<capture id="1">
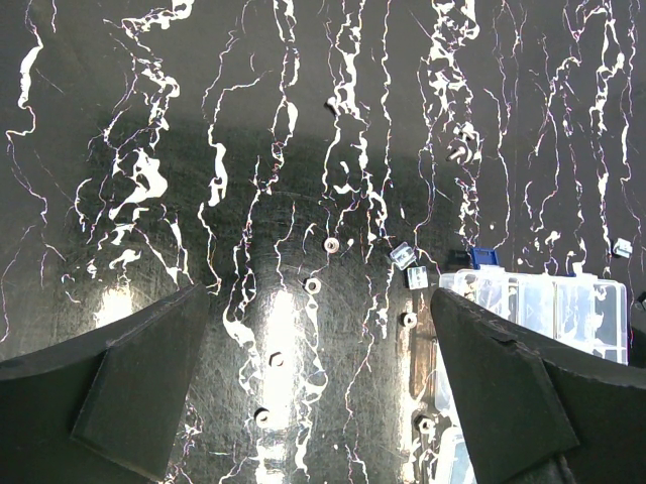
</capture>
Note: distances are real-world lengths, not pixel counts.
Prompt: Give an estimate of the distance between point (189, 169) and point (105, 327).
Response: 23.8 cm

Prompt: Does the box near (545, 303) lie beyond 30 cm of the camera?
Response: yes

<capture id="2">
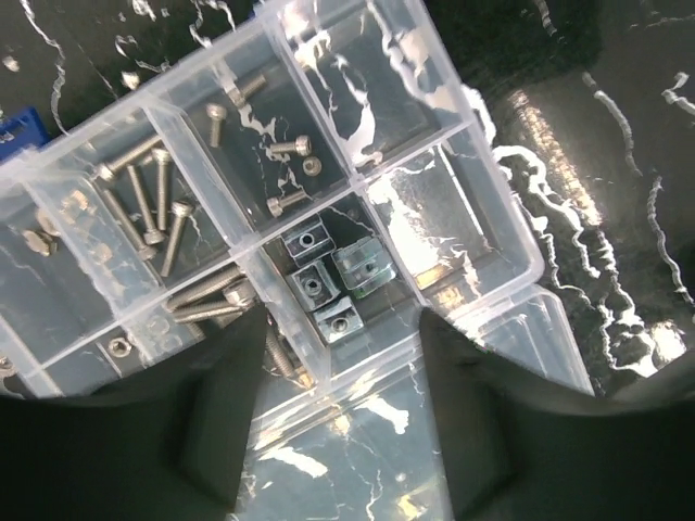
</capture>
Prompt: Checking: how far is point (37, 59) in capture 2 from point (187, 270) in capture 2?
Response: 10.7 cm

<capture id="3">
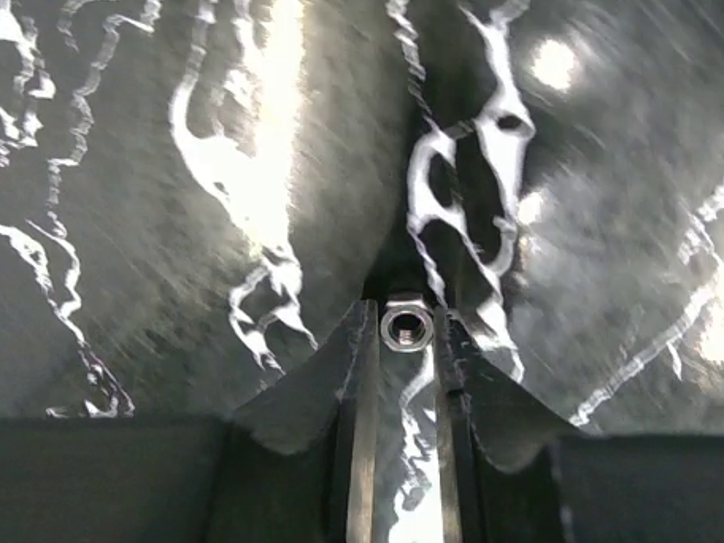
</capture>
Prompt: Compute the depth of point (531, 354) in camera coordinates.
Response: 15.4 cm

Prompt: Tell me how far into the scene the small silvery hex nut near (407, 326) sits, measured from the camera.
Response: 15.2 cm

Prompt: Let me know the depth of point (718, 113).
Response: 12.5 cm

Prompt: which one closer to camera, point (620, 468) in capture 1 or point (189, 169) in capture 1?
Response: point (620, 468) in capture 1

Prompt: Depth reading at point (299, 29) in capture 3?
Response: 12.9 cm

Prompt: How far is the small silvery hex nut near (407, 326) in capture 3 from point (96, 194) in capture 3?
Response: 8.0 cm

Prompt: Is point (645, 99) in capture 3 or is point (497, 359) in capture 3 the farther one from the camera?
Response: point (497, 359) in capture 3

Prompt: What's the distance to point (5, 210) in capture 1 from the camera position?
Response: 27.4 cm

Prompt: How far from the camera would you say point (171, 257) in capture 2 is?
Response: 19.3 cm

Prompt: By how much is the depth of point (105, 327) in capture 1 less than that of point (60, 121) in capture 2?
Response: 8.4 cm

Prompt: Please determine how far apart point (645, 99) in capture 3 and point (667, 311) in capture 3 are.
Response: 5.3 cm

